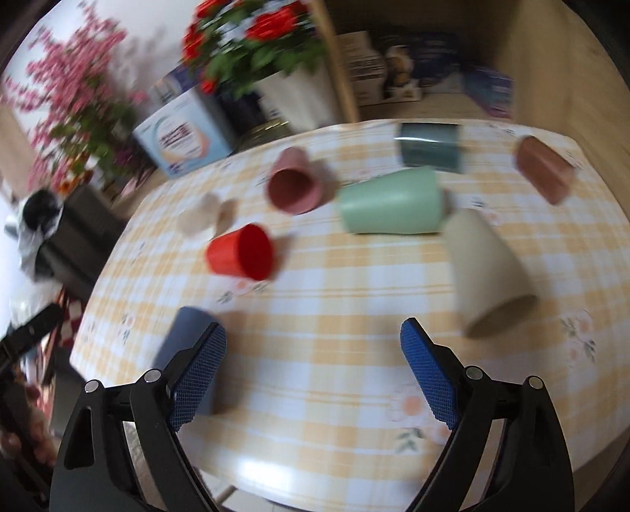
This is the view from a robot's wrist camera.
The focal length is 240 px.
To get to the beige cup at pixel 493,285, must the red cup at pixel 243,253 move right or left in the picture?
=> right
Moving the green cup at pixel 403,201 horizontally to reach the red cup at pixel 243,253: right or left?
=> left
Is the red cup at pixel 243,253 narrow enough to fit between fingers that open to 3 in? (Y/N)
=> Y.
Is the red cup at pixel 243,253 farther from the camera or closer to it than the beige cup at pixel 493,285?
=> farther
Relative to the photo, should the green cup at pixel 403,201 be pushed down or up so it arrives at the beige cup at pixel 493,285?
=> down
hey, quick one: if someone slid the green cup at pixel 403,201 over to the beige cup at pixel 493,285, would it be getting closer to the camera or farther from it?
=> closer
